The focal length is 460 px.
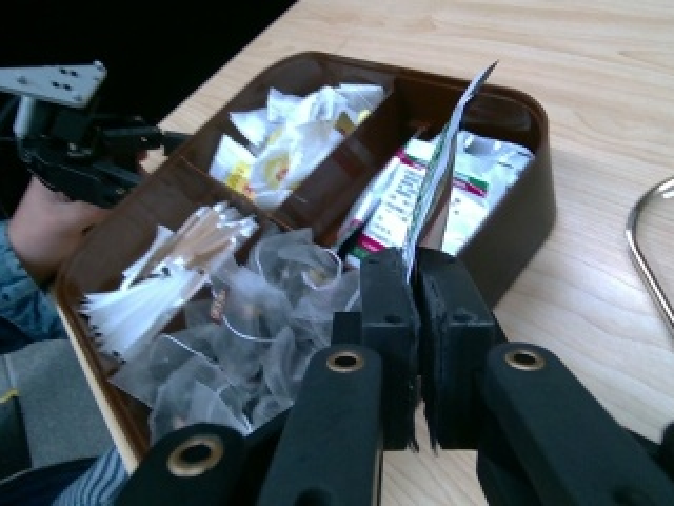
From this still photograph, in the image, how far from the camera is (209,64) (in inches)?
31.84

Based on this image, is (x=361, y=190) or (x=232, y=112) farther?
(x=232, y=112)

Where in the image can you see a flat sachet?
(441, 171)

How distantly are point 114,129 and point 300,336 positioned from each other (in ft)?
1.014

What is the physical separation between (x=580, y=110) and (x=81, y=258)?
35.8 centimetres

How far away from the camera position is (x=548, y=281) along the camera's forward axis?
23.5cm

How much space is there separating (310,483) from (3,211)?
1.591 ft

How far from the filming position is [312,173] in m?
0.284

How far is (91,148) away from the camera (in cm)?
38.9

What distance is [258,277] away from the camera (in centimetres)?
24.8

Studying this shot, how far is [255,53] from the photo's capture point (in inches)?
21.78

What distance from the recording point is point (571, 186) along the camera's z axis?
260 mm

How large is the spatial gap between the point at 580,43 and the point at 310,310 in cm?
28.4

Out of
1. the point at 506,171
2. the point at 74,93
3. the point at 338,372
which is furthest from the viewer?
the point at 74,93

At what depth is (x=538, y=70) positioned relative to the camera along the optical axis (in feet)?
1.076

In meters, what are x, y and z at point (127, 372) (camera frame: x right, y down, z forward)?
(-0.110, 0.063, 0.249)

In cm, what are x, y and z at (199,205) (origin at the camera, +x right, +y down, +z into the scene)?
(-11.0, -3.8, 37.5)

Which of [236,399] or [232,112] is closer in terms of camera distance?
[236,399]
